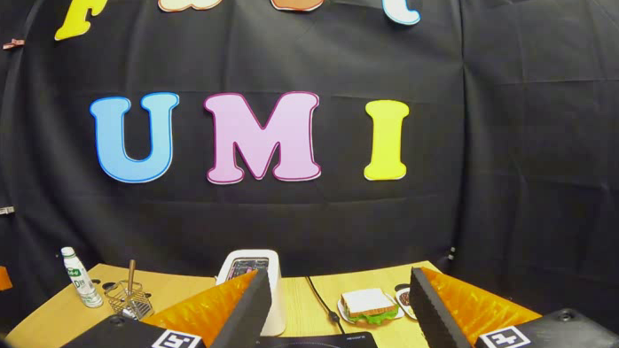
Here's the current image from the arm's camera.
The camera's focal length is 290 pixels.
point (458, 201) depth beyond point (177, 161)	20 cm.
depth reading for point (459, 225)	105 cm.
viewer distance to point (375, 139)	93 cm.
point (570, 221) observed depth	61 cm.
point (187, 288) distance from lens	75 cm.
